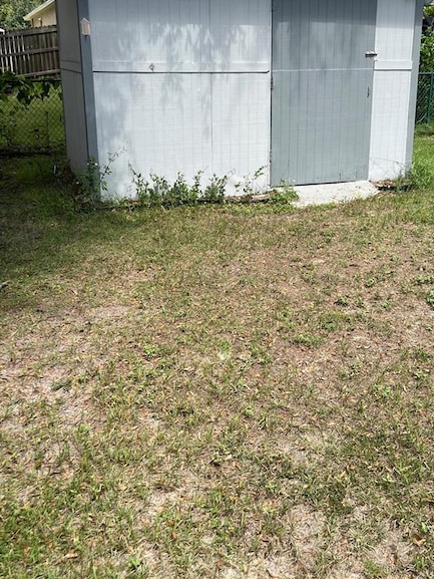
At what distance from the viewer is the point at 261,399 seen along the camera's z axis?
2.97 metres

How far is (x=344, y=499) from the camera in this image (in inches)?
92.6

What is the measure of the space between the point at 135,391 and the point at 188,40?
164 inches

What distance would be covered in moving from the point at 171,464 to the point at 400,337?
1.68m

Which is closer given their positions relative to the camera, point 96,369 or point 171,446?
point 171,446

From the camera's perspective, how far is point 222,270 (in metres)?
4.57

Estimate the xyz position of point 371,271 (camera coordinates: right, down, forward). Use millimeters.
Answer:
(1195, -141, 4523)

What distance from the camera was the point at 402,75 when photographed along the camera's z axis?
677 cm

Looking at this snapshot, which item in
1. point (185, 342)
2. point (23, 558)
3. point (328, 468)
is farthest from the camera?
point (185, 342)

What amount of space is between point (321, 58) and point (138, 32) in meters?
2.06

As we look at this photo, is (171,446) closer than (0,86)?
Yes

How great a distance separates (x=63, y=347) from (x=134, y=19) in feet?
12.0

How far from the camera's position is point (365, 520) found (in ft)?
7.40

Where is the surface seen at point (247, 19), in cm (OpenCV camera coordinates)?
(31, -284, 602)

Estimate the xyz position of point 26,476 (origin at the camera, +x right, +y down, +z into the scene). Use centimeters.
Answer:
(-77, 75, 251)

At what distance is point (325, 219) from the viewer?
5.84 metres

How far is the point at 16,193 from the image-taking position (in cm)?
677

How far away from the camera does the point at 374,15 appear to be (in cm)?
642

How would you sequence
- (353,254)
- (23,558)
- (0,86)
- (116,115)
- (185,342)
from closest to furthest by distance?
1. (23,558)
2. (185,342)
3. (353,254)
4. (116,115)
5. (0,86)

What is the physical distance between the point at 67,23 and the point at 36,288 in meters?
3.91

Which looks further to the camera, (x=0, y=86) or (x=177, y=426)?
(x=0, y=86)

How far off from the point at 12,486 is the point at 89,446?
35 centimetres

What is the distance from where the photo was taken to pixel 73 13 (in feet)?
20.1
